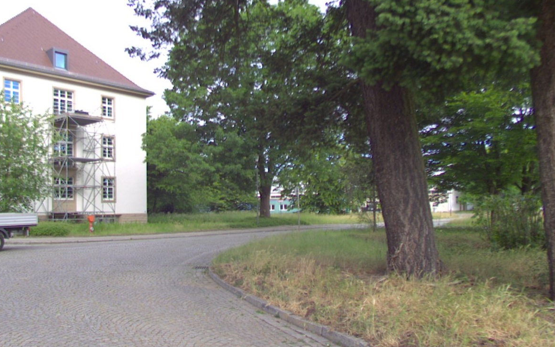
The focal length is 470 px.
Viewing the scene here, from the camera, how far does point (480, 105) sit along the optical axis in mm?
19278

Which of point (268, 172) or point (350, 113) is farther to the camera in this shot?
point (268, 172)

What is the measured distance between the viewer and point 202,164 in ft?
100

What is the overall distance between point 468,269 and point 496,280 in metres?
0.88

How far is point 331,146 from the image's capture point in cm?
961

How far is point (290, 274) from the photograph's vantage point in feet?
27.0

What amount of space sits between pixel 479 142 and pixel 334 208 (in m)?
44.6

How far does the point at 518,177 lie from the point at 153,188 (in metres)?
39.2

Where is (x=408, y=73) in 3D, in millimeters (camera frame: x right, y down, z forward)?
(1455, -1095, 5756)

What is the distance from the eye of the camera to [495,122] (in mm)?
18777

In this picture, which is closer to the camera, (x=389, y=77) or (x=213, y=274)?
(x=389, y=77)

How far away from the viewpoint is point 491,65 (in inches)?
206

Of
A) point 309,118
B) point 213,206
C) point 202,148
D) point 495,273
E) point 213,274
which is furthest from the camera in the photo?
point 213,206

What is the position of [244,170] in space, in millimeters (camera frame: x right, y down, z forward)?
(-2620, -175, 36599)

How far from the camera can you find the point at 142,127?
4276 centimetres

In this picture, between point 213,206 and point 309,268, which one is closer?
point 309,268

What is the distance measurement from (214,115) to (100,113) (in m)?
11.1

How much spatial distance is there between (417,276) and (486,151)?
18545 millimetres

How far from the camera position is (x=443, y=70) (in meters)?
5.56

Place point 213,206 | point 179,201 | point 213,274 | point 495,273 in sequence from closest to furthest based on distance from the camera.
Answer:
point 495,273 < point 213,274 < point 179,201 < point 213,206

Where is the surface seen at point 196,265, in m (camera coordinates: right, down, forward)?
(-2.42, 2.67, 13.76)

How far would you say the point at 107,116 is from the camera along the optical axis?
39.9 metres

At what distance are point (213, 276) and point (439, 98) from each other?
6698 mm
